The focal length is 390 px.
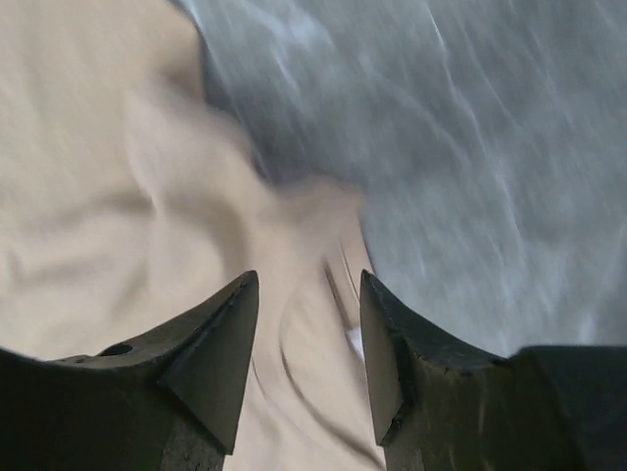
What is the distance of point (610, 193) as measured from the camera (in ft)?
0.579

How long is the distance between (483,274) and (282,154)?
11.8 centimetres

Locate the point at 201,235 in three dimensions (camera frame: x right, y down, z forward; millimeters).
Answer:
(-64, 1, 206)

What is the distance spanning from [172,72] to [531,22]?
156 mm

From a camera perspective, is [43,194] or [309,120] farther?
[43,194]

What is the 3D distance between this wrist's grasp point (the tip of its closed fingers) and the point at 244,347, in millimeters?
38

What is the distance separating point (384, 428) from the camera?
0.088 meters

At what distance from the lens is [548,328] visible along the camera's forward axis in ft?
0.671

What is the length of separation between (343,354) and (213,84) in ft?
0.523

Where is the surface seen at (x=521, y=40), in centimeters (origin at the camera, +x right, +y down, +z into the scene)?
(8.3, -8.0, 15.8)

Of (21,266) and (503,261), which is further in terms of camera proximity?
(21,266)

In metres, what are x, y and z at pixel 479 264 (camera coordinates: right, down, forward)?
(0.080, 0.016, 0.195)

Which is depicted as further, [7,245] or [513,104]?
[7,245]

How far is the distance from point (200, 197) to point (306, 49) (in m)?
0.088

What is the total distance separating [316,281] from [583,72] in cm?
15.4

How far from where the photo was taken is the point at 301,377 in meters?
0.233

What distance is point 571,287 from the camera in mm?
195

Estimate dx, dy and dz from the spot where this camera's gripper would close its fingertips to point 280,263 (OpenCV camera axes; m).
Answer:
(-0.016, -0.002, 0.057)

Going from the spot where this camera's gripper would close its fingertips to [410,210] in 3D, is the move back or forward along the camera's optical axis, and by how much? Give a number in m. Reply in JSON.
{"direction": "forward", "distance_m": 0.040}

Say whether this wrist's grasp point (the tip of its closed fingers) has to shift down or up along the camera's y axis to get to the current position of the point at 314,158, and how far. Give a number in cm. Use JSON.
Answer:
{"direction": "up", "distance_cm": 5.4}

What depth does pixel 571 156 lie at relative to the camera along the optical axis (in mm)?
173

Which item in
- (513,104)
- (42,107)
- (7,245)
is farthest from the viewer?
(7,245)

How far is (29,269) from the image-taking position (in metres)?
0.224

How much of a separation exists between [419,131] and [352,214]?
1.98 inches

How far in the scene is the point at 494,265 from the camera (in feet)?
0.639

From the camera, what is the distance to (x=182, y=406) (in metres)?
0.071

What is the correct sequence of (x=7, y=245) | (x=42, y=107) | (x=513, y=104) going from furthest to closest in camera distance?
(x=7, y=245), (x=42, y=107), (x=513, y=104)
